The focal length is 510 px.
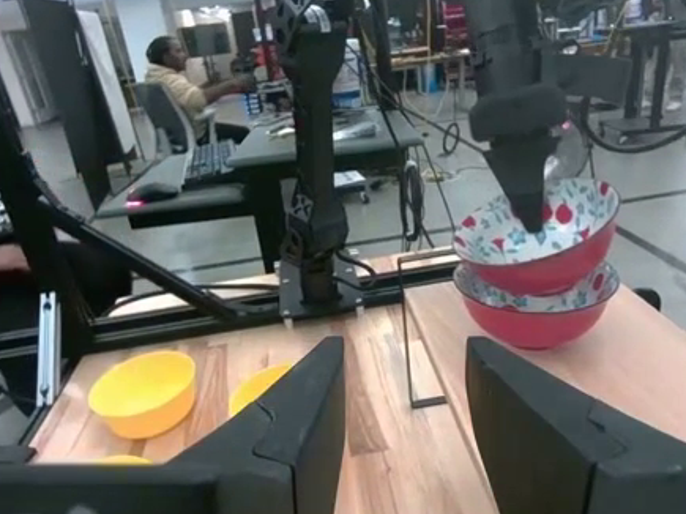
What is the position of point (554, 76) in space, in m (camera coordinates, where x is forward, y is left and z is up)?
(0.376, -0.157, 0.134)

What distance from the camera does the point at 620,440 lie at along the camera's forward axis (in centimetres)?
6.1

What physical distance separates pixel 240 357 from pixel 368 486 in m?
0.29

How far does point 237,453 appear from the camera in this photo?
2.37 inches

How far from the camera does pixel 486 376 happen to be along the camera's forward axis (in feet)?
0.29

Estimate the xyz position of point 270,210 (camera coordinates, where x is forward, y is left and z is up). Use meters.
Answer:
(1.229, 0.172, 0.110)

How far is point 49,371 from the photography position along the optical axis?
67.7 centimetres

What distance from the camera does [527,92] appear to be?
0.33 m

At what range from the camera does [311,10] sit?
0.55 meters

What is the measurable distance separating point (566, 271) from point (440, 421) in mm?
267

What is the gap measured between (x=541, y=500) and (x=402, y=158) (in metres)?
1.14

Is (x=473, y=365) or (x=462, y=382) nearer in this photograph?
(x=473, y=365)

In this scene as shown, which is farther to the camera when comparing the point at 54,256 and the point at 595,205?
the point at 54,256

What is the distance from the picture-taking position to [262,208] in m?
1.23

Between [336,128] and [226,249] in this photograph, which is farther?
[226,249]

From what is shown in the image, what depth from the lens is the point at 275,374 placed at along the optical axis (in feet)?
1.89

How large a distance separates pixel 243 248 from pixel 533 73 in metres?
2.78
